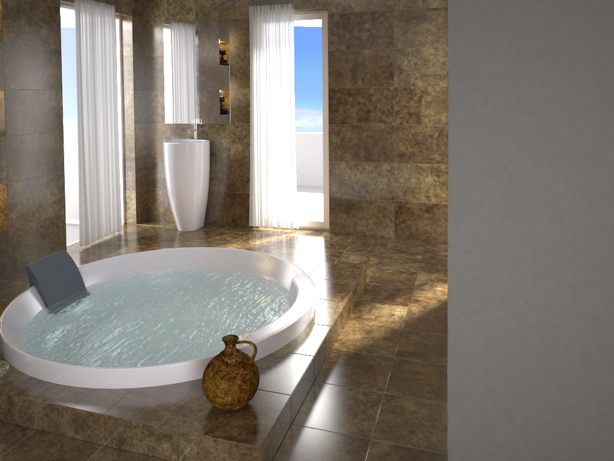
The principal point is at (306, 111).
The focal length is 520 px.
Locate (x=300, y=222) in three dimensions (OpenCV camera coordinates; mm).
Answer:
(-64, 1131, 5278)

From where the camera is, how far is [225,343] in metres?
2.07

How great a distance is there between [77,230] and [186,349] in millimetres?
3243

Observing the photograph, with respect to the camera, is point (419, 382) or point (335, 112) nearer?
point (419, 382)

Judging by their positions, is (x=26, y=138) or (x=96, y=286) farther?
(x=26, y=138)

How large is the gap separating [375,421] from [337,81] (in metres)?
3.24

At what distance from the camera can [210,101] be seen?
5407 millimetres

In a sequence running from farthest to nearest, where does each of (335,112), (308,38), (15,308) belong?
(308,38), (335,112), (15,308)

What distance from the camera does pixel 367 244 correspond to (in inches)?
185

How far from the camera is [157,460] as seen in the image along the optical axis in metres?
1.96

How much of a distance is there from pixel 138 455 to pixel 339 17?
3.84m

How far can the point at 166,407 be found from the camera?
6.84ft

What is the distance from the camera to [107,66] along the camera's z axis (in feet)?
16.4

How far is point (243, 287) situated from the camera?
3.48 m

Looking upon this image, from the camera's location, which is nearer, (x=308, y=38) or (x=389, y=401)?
(x=389, y=401)

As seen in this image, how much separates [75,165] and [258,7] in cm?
261

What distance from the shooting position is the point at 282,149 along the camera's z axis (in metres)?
5.17

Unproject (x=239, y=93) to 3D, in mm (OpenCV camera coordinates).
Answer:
(-692, -177, 5315)

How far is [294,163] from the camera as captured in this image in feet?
16.9

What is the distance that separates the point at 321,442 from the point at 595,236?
162 cm

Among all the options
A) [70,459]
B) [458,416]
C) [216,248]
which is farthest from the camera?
[216,248]

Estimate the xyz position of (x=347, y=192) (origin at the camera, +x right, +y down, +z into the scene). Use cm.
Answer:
(39, 79, 501)

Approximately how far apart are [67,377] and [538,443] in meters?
2.01
